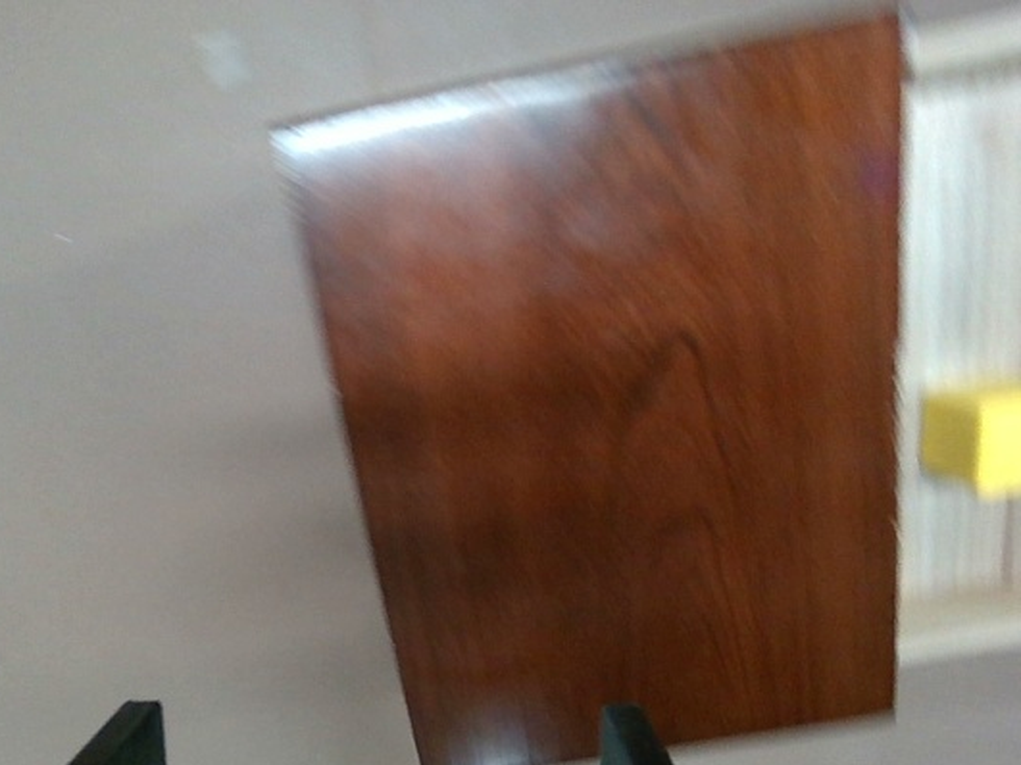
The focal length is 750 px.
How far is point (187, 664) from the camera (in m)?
0.63
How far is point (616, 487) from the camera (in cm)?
35.4
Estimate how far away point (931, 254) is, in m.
0.44
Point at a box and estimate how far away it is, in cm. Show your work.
Position in the image: (620, 421)
Edge pixels: (586, 68), (708, 741)
Size in pixels = √((708 − 586)² + (741 − 68)²) = 684 px
True size ≈ 33.6 cm
Depth = focal length × true size / size in pixels = 750 × 33.6 / 684 = 36.8 cm
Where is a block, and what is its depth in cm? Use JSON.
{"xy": [975, 441], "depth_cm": 41.6}
